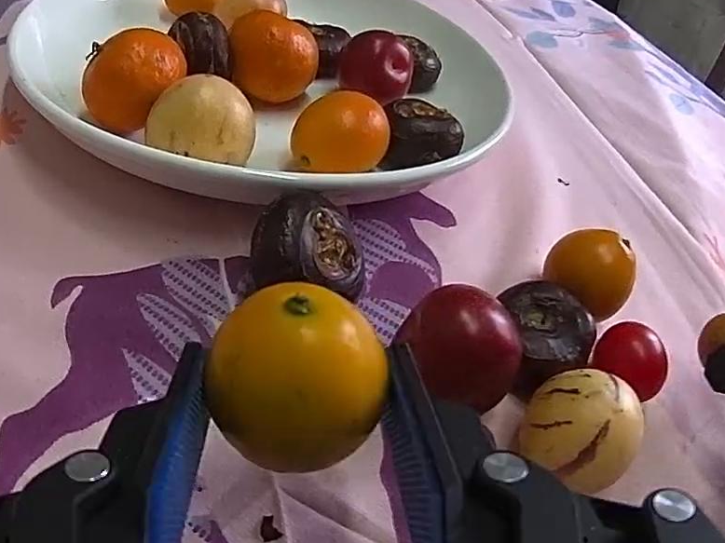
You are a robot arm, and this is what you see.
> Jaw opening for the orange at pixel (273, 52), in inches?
1.6 inches
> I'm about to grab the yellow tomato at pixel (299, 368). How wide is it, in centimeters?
3.6 centimeters
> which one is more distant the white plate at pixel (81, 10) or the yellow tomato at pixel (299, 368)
The white plate
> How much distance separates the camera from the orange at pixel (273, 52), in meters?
0.252 meters
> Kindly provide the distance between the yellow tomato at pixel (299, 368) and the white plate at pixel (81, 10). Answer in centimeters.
27.5 centimeters
